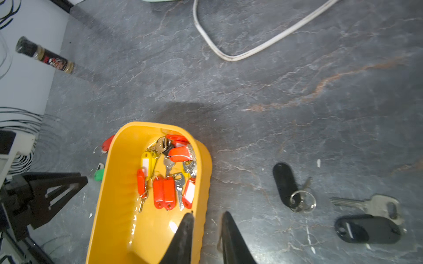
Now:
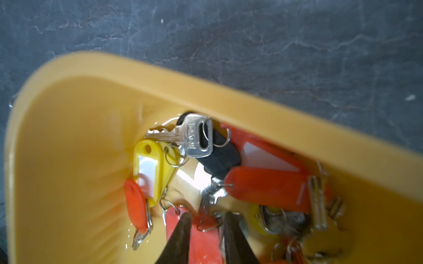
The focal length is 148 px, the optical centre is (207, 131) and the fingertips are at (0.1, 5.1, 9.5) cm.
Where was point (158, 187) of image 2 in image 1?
[150, 170]
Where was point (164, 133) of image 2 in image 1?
[152, 147]
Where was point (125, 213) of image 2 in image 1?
[136, 189]
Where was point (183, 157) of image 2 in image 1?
[159, 155]
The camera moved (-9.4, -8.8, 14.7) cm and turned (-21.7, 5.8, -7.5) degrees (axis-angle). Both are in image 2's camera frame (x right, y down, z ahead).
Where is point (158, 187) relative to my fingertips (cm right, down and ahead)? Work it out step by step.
Same point in image 1: (150, 170)
Lens distortion: small
With the camera's turn undone = (150, 170) rotated by (21.7, -5.8, 7.5) degrees = (132, 105)
Shift in y = 105 - 187 = -82 px
Pixels from centre = 105 - 131 = -26 px
Depth = (focal length * move down - pixels from centre * move ahead) / shift = (148 * (-8.8) - (-26) * 14.7) / (-82) = (-1302.4 - (-382.2)) / (-82) = -920.2 / (-82) = 11.2 cm
Right of the camera ≈ -3.7 cm
Down from the camera ≈ 4.0 cm
From the fingertips = (right, down, depth) - fingertips = (-3.7, 4.0, 11.2) - (0.1, 5.1, 9.5) = (-3.8, -1.1, 1.7) cm
Between the fingers? no
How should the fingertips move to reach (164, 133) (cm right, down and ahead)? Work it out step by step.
Same point in image 1: (152, 147)
Lens distortion: small
With the camera's turn undone = (152, 147) rotated by (21.7, -5.8, 7.5) degrees = (133, 80)
Shift in y = 80 - 133 = -53 px
Pixels from centre = 80 - 131 = -51 px
Depth = (focal length * move down - pixels from centre * move ahead) / shift = (148 * (-8.8) - (-51) * 14.7) / (-53) = (-1302.4 - (-749.7)) / (-53) = -552.7 / (-53) = 10.4 cm
Right of the camera = (x - centre x) * depth / focal length = (164 - 207) * 10.4 / 148 = -3.0 cm
Down from the camera = (y - centre y) * depth / focal length = (133 - 131) * 10.4 / 148 = 0.1 cm
From the fingertips = (right, down, depth) - fingertips = (-3.0, 0.1, 10.4) - (0.1, 5.1, 9.5) = (-3.1, -5.0, 0.9) cm
Between the fingers? no
